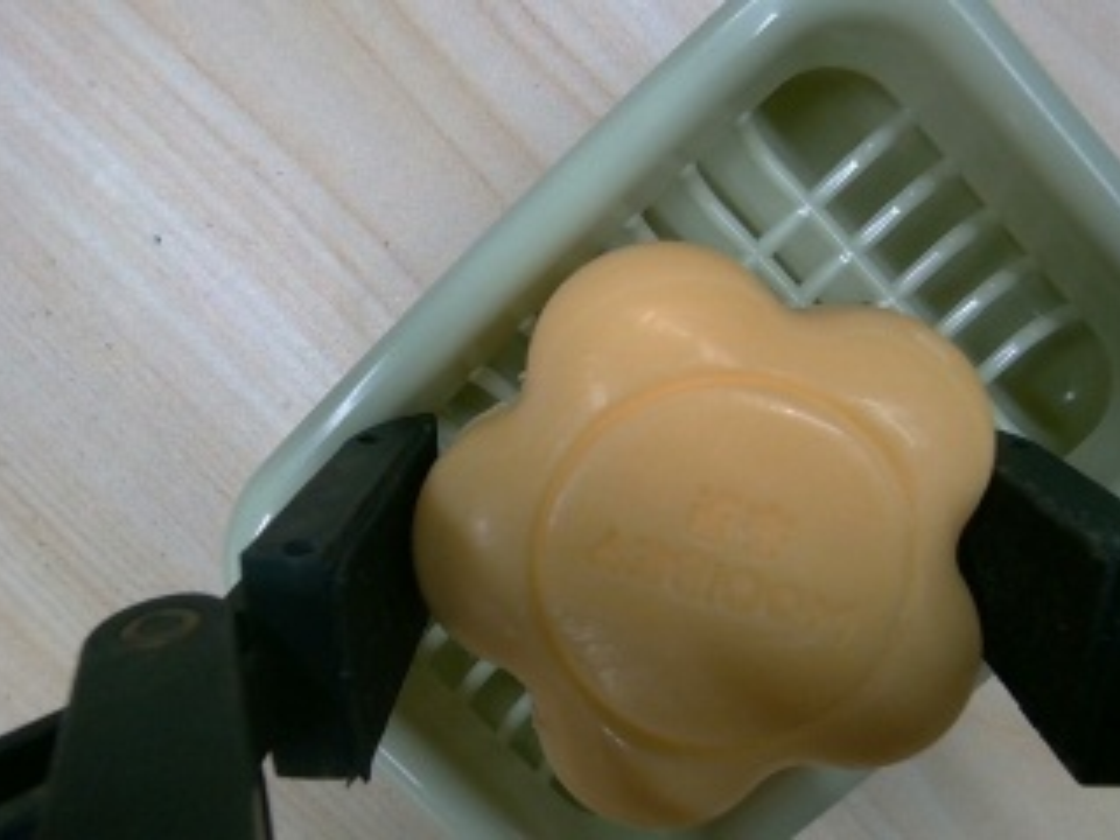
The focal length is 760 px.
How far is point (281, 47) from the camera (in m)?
0.119
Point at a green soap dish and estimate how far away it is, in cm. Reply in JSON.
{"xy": [848, 141], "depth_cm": 10.8}
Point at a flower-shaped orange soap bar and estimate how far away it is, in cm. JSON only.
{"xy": [691, 519], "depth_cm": 7.1}
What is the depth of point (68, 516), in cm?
13.1
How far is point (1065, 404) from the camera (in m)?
0.109
